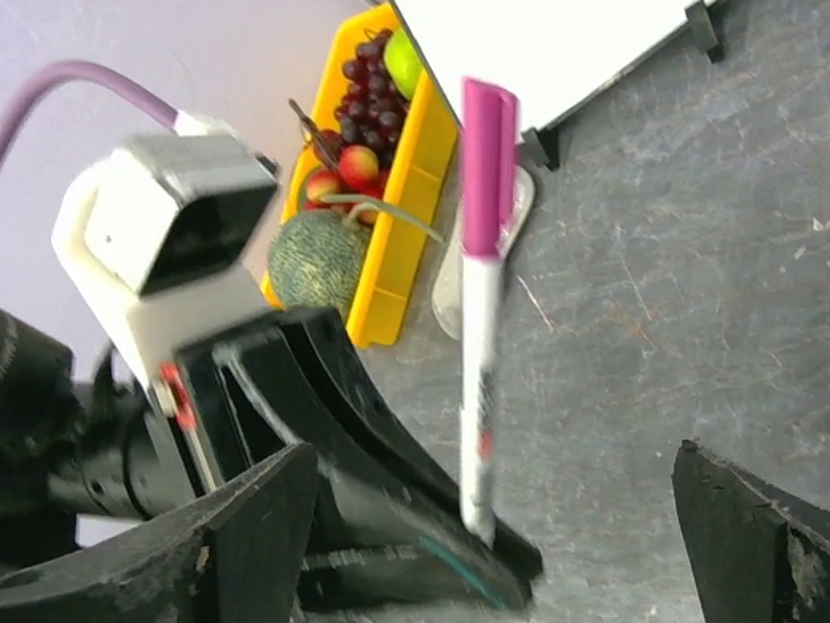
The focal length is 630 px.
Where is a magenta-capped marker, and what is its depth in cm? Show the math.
Position in the image: (491, 107)
Opposite edges: (486, 257), (490, 85)
Apparent span = √((490 − 486)² + (257 − 85)²) = 172 px
Physical span ≈ 4.1 cm
Depth = focal length × physical span ÷ apparent span = 630 × 4.1 ÷ 172 = 15.0 cm
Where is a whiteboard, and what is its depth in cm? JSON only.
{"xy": [555, 51], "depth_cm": 47.7}
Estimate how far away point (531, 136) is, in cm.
50.7
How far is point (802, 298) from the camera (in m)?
0.355
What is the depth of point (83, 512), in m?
0.238
